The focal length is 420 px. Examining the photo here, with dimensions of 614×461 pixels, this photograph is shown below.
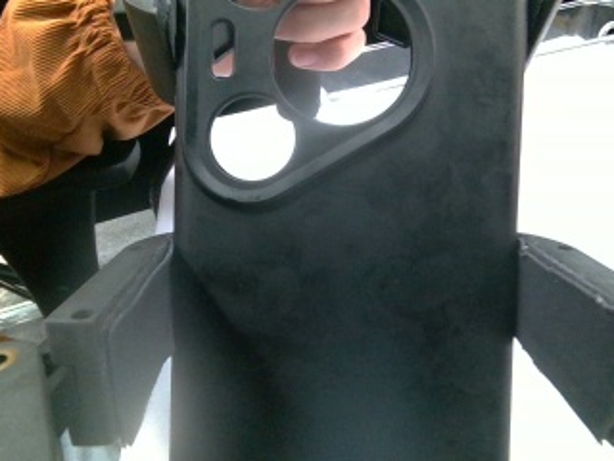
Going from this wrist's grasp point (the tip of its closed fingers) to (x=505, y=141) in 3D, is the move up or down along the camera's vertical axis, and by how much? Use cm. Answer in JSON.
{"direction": "up", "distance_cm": 2.4}

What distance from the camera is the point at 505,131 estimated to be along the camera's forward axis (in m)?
0.081

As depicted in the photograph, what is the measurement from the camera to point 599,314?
2.61 inches

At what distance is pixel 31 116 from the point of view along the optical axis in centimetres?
26.3

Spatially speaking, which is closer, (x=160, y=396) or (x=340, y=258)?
(x=340, y=258)

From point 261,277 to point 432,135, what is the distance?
44 millimetres

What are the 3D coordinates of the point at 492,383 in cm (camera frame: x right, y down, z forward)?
(3.8, 3.1, 8.5)

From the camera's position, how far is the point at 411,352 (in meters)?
0.085

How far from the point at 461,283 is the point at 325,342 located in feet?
0.099

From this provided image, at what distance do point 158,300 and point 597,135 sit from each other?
0.353m

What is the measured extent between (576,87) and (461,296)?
0.283 m

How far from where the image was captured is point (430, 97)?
81 mm

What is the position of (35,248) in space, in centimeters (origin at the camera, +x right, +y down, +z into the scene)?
(-26.0, 1.8, 39.6)

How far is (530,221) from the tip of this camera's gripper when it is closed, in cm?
18.6

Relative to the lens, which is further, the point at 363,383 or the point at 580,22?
the point at 580,22

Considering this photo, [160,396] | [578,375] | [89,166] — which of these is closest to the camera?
[578,375]

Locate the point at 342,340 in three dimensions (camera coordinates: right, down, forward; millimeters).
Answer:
(7, 22, 85)

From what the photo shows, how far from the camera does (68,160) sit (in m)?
0.319

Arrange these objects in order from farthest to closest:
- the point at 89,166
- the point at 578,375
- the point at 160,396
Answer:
the point at 89,166, the point at 160,396, the point at 578,375

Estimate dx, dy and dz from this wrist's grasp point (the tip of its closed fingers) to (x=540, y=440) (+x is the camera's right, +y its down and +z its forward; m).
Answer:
(0.077, 0.071, 0.040)

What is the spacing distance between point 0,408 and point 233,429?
0.046 m

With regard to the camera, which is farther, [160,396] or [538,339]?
[160,396]

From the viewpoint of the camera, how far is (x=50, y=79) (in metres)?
0.252

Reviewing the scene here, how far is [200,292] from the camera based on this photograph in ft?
0.281

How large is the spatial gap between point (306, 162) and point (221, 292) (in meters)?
0.031

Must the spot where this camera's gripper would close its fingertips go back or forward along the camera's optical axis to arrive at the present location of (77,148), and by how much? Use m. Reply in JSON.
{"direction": "forward", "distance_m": 0.191}

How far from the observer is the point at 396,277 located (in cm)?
8.4
